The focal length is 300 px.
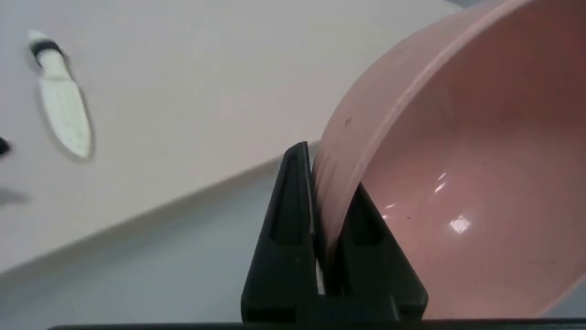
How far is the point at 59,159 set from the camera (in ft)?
0.75

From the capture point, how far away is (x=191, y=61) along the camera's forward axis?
359 mm

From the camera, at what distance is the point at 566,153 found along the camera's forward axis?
0.13 meters

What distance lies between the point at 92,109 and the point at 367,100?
28.4cm

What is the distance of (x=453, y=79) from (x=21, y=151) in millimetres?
296

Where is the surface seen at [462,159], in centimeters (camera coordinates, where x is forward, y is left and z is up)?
(15.0, -8.8, 0.4)

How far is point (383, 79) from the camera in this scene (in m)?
0.09

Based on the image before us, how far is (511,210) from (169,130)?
256mm

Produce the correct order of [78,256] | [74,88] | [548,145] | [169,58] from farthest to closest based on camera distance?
[169,58] > [74,88] > [78,256] > [548,145]

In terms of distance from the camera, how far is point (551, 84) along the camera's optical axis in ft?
0.39

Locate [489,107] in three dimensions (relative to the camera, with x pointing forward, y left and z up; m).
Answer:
(0.136, -0.091, 0.027)

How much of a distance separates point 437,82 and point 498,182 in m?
0.07

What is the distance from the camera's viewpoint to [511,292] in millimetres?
135

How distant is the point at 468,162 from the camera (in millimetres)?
150

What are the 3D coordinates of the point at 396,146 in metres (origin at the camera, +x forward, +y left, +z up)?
(0.140, -0.049, 0.010)

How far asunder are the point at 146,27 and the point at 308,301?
0.46 metres

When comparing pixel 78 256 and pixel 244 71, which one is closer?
pixel 78 256

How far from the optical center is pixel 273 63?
0.39m

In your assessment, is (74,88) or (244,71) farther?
(244,71)

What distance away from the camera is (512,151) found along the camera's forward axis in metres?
0.14

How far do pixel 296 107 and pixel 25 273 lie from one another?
0.26 metres

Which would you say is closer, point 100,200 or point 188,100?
point 100,200

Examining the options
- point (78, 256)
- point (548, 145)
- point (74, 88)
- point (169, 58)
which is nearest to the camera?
point (548, 145)
